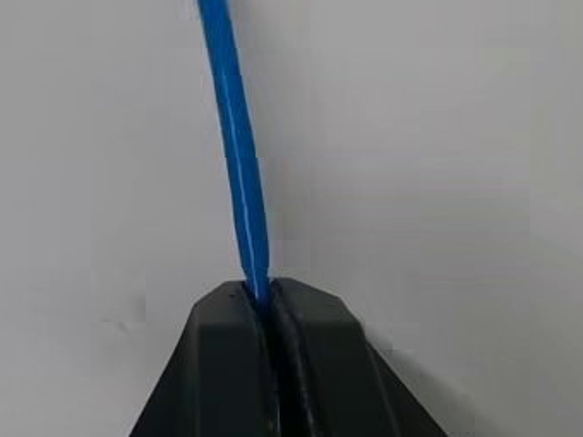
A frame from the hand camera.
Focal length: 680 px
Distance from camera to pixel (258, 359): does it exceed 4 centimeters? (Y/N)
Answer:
Y
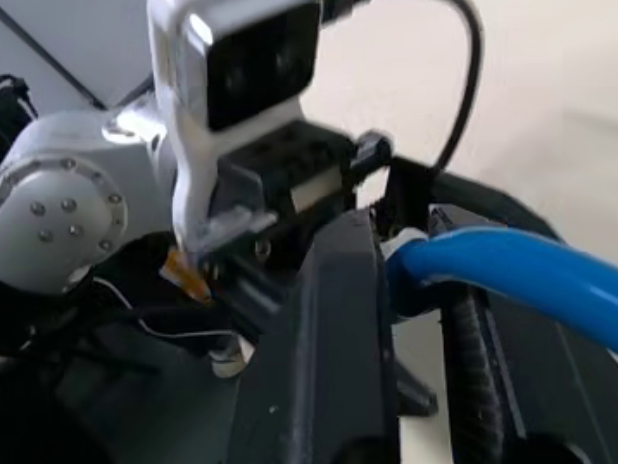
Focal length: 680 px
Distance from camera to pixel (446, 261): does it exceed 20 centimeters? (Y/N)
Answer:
N
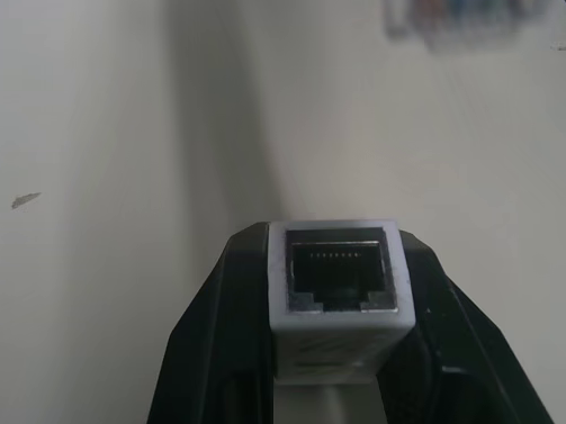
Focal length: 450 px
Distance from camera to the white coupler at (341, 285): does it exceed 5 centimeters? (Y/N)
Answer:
Y
